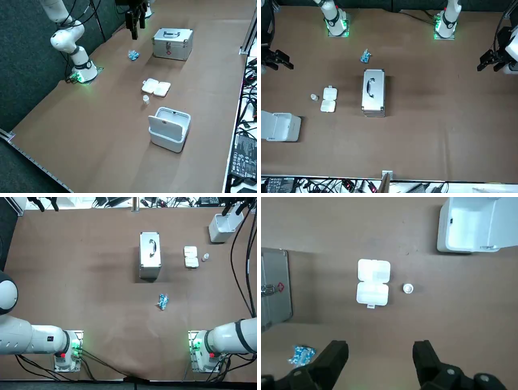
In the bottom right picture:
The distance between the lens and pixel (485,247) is 422 millimeters.
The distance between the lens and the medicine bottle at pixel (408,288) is 521 millimeters.
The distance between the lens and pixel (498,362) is 603 millimeters.
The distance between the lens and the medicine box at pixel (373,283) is 543 millimeters.
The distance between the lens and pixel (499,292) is 547 millimeters.
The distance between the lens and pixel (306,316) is 595 millimeters.
